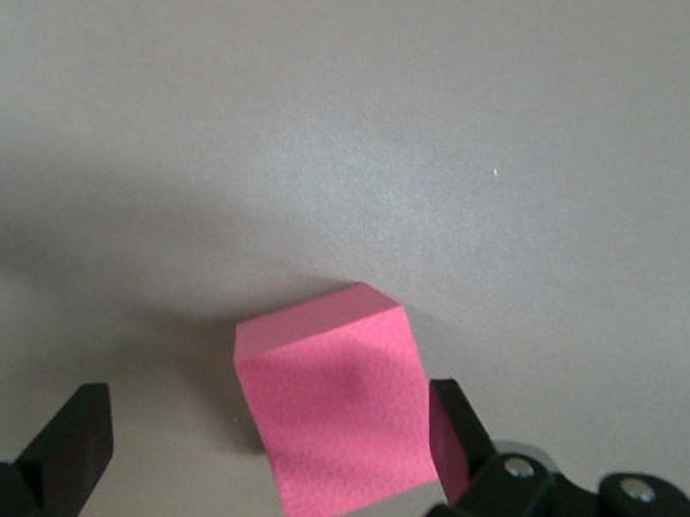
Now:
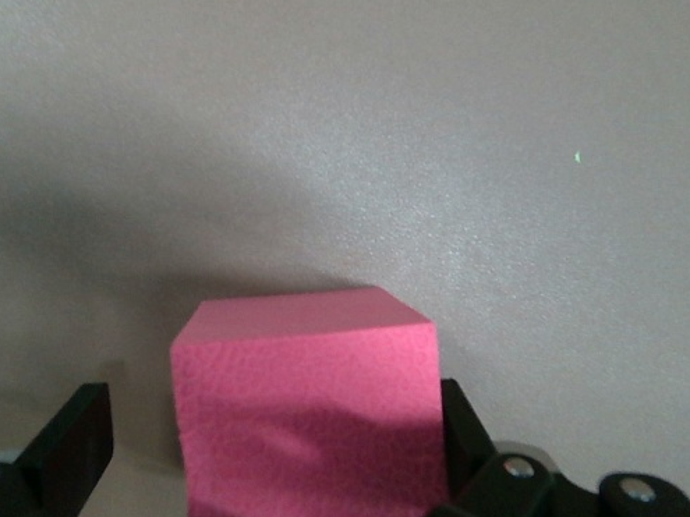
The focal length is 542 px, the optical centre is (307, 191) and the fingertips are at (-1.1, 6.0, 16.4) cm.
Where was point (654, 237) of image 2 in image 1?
[560, 224]
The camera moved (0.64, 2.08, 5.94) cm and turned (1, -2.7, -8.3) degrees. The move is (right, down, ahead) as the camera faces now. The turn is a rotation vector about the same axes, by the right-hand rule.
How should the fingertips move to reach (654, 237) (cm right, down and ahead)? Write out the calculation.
Same point in image 1: (560, 224)
Lens distortion: small
Without the rotation = (560, 224) rotated by (-1, 2.7, 8.3) degrees = (584, 273)
Parallax in x = 584 - 654 = -70 px
Pixels from centre = 584 - 307 = 277 px
Depth = (focal length * move right - pixels from centre * move ahead) / parallax = (542 * 0.64 - 277 * 5.94) / (-70) = (346.88 - 1645.38) / (-70) = -1298.5 / (-70) = 18.6 cm
Right of the camera ≈ 12.1 cm
Down from the camera ≈ 1.6 cm
From the fingertips = (right, down, depth) - fingertips = (12.1, 1.6, 18.6) - (-1.1, 6.0, 16.4) = (13.2, -4.4, 2.2) cm
Between the fingers? no
